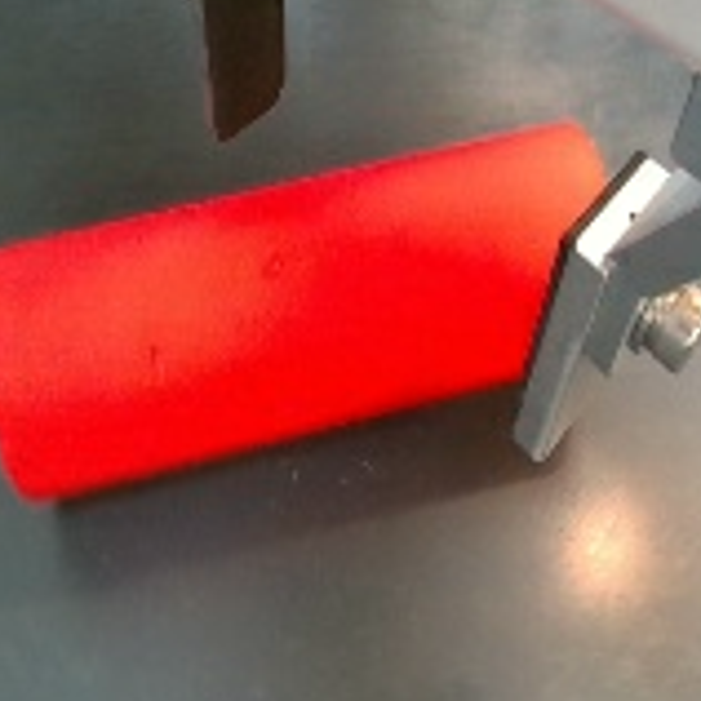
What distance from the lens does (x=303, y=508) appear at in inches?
7.15

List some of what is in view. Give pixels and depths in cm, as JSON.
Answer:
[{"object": "dark floor", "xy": [623, 561], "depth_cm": 17.2}]

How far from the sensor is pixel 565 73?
0.219 meters

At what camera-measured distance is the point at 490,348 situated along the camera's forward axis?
0.172 m

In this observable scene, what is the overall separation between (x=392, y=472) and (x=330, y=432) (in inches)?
0.78

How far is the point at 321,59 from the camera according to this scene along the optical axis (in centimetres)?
21.4

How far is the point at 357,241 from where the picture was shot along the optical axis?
0.163m

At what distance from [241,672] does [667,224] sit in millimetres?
115

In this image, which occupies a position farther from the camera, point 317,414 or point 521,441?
point 317,414

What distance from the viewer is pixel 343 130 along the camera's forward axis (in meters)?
0.216

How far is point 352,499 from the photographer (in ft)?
0.599

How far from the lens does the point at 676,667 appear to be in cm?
15.8

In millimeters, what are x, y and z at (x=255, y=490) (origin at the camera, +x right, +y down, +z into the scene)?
(-26, 28, 184)

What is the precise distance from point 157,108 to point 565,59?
0.126 m

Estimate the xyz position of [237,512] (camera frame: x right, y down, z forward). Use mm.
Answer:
(-30, 32, 181)

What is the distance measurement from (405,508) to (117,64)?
0.433ft

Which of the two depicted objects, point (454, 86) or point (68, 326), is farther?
point (454, 86)

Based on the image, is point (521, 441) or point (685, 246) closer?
point (685, 246)
